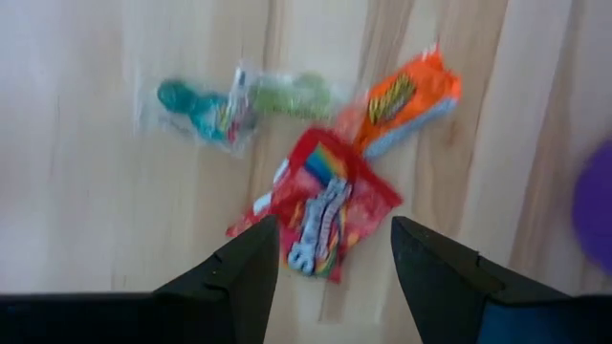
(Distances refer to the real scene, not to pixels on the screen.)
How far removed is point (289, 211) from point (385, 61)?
106 millimetres

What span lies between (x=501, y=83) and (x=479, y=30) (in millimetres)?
37

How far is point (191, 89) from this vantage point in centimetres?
17.4

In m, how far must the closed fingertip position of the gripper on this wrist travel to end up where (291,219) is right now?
0.066

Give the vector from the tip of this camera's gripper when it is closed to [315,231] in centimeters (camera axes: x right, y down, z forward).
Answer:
(-0.7, 1.3, 6.4)

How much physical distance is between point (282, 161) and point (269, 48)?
0.216 ft

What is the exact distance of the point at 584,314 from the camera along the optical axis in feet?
0.132

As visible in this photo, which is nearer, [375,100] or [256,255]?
[256,255]

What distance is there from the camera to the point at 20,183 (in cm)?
17.2

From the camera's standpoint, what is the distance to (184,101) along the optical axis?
0.171m

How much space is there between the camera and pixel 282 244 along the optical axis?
0.174 meters

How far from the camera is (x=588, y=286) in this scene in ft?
0.761

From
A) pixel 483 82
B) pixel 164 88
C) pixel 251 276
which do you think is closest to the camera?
pixel 251 276

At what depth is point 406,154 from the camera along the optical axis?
197 mm

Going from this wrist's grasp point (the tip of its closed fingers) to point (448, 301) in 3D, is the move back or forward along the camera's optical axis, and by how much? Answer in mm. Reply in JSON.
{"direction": "back", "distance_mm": 38}

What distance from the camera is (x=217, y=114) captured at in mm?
173

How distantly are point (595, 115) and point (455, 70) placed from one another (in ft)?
0.354

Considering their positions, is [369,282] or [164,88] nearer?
[164,88]

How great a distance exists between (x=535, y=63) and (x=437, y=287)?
0.637ft

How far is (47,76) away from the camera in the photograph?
164mm

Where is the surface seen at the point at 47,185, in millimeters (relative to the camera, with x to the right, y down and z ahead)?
(-148, 6, 173)

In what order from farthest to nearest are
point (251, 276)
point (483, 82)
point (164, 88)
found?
point (483, 82), point (164, 88), point (251, 276)

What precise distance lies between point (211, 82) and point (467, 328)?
0.541 ft

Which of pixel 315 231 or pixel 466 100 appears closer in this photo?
pixel 315 231

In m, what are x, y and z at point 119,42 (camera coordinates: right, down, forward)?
(-0.103, -0.072, 0.166)

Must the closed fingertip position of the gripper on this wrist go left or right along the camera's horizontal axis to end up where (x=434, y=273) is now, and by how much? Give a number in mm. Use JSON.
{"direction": "right", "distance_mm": 21}

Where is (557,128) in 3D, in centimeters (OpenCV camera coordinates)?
(16.8, -3.1, 20.7)
